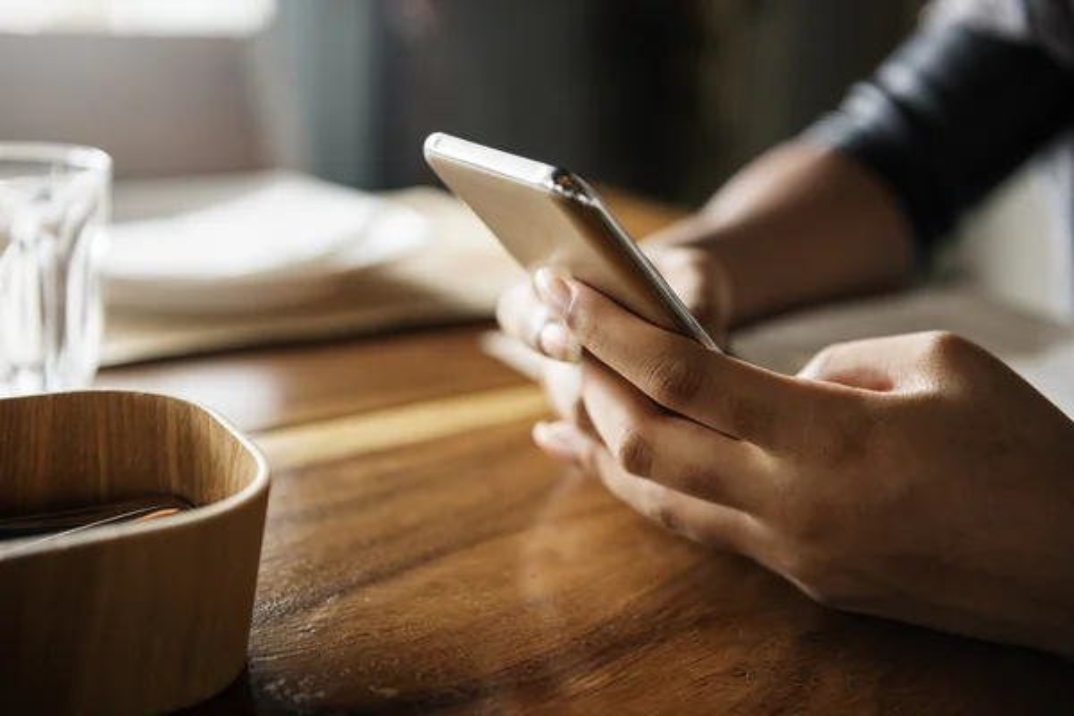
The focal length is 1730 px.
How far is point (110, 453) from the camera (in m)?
0.603
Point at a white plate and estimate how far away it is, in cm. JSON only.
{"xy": [247, 244], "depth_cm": 96.9}
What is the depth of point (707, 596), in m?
0.638
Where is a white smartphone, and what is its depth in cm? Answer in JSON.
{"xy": [557, 226], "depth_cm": 58.8}
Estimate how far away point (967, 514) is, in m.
0.615
